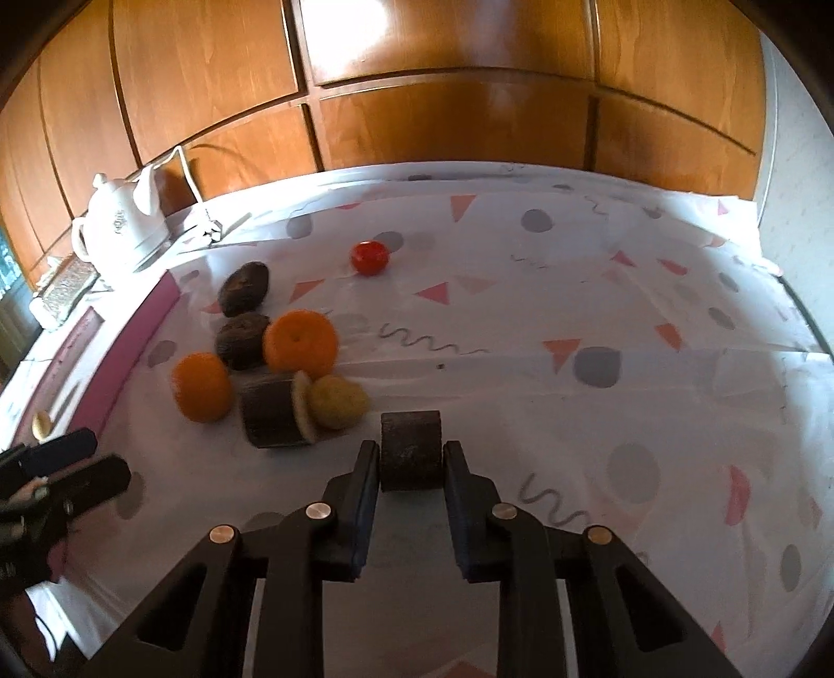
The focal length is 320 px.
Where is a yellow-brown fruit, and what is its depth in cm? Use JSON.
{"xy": [339, 402], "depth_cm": 13.9}
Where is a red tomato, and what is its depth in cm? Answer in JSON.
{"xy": [370, 257], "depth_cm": 23.1}
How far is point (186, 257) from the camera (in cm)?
29.2
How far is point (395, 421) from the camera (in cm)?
11.6
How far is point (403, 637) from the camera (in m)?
0.084
